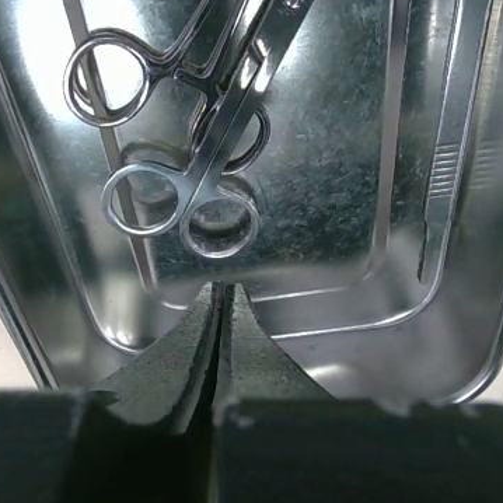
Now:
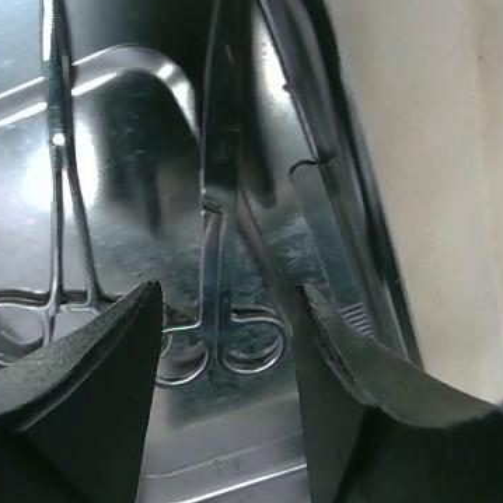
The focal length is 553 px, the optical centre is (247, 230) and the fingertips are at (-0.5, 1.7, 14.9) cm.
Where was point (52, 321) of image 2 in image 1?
[154, 83]
